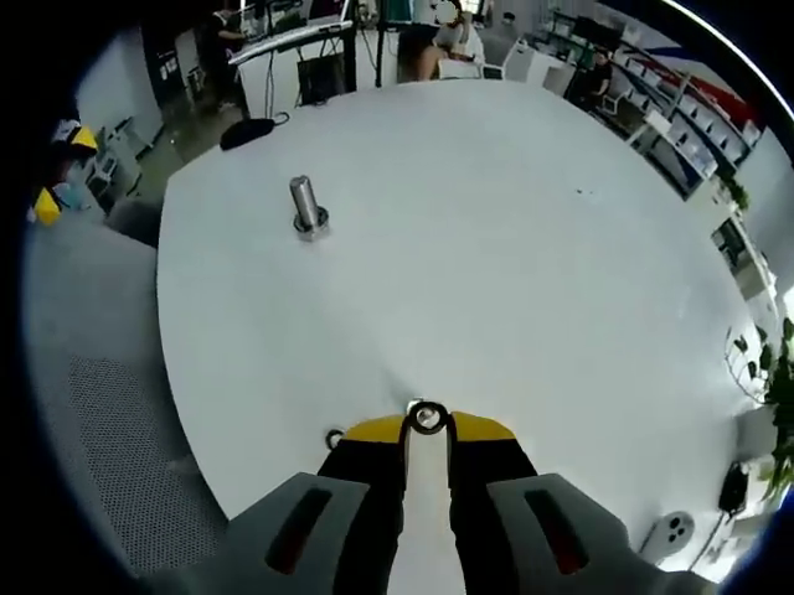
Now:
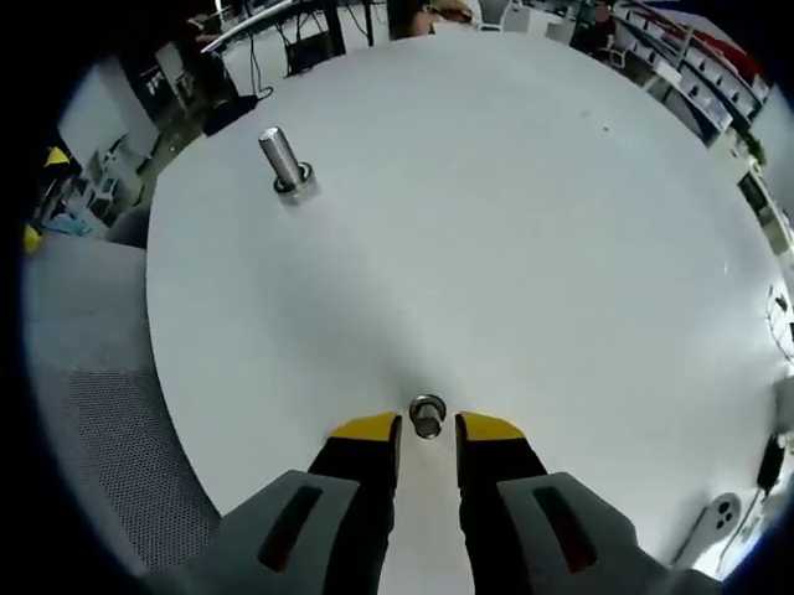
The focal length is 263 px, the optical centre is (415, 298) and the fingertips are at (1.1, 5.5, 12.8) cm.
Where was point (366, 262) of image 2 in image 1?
[369, 297]
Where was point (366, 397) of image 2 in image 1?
[363, 400]
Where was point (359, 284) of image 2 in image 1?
[363, 314]
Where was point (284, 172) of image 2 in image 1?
[306, 215]
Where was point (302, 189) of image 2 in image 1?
[318, 230]
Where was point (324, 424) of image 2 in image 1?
[323, 425]
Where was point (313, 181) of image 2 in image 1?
[328, 224]
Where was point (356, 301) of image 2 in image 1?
[361, 327]
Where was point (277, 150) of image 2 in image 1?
[304, 196]
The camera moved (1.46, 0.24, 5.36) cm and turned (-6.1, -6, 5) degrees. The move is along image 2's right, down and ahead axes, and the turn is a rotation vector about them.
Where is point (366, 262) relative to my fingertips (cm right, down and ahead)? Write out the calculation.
Match in image 1: (369, 297)
Lens distortion: small
With the camera's turn undone = (369, 297) rotated by (6.1, 6, -5) degrees = (396, 272)
Shift in x = 396 - 366 = 30 px
Pixels from centre = 396 - 415 = -19 px
Depth = (focal length * move right - pixels from centre * move ahead) / shift = (263 * 1.46 - (-19) * 5.36) / 30 = (383.98 - (-101.84)) / 30 = 485.82 / 30 = 16.2 cm
Right of the camera = (x - centre x) * depth / focal length = (366 - 415) * 16.2 / 263 = -3.0 cm
Down from the camera = (y - centre y) * depth / focal length = (262 - 298) * 16.2 / 263 = -2.2 cm
Offset = (right, down, depth) - fingertips = (-3.0, -2.2, 16.2) - (1.1, 5.5, 12.8) = (-4.1, -7.7, 3.4) cm
Would the fingertips close on that exact spot? no
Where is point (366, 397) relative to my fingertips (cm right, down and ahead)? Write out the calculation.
Match in image 1: (363, 400)
Lens distortion: small
With the camera's turn undone = (363, 400) rotated by (6.1, 6, -5) degrees = (400, 371)
Shift in x = 400 - 366 = 34 px
Pixels from centre = 400 - 415 = -15 px
Depth = (focal length * move right - pixels from centre * move ahead) / shift = (263 * 1.46 - (-15) * 5.36) / 34 = (383.98 - (-80.4)) / 34 = 464.38 / 34 = 13.7 cm
Right of the camera ≈ -2.7 cm
Down from the camera ≈ 5.4 cm
Offset = (right, down, depth) - fingertips = (-2.7, 5.4, 13.7) - (1.1, 5.5, 12.8) = (-3.8, -0.1, 0.9) cm
Would the fingertips close on that exact spot? maybe
